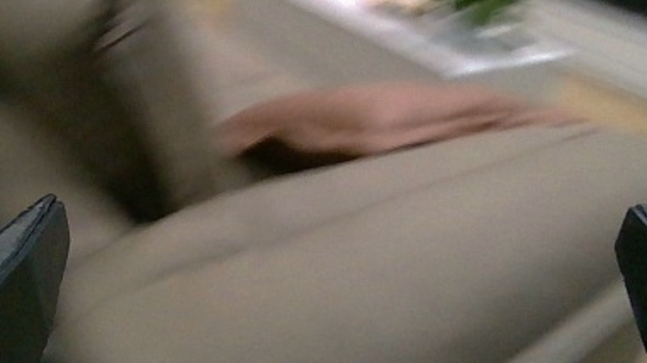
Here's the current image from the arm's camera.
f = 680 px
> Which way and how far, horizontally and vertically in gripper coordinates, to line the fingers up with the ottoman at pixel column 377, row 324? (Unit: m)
right: 0.060 metres, down: 0.288 metres
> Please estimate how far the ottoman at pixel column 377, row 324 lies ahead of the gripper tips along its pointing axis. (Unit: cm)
23.5 centimetres
